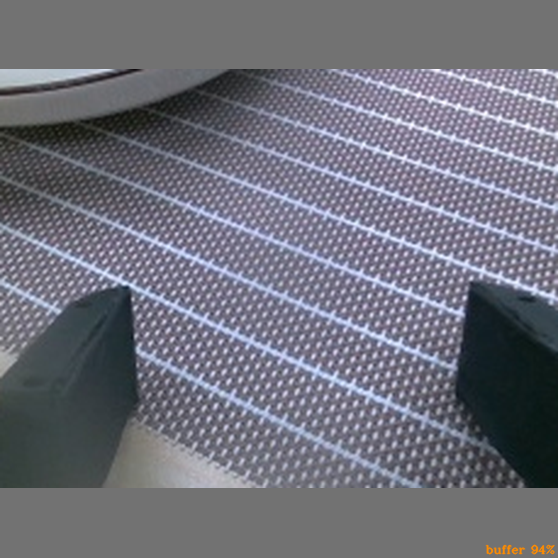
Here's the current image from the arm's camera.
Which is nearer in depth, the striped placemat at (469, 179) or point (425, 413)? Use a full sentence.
Between the striped placemat at (469, 179) and point (425, 413), the one more in the foreground is point (425, 413).
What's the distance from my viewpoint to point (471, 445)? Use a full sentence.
Point (471, 445) has a depth from the camera of 10.2cm.
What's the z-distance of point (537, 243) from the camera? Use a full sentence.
The distance between the lens and point (537, 243) is 12.7cm.
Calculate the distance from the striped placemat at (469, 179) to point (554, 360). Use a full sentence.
The direct distance between the striped placemat at (469, 179) and point (554, 360) works out to 7.6cm.
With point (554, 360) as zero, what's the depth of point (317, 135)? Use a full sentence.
Point (317, 135) sits deeper in the scene than point (554, 360), by 7.4cm.
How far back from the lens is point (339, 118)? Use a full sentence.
The z-distance from the camera to point (339, 118) is 14.8cm.
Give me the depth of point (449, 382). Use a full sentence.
From the lens, point (449, 382) is about 10.9cm away.
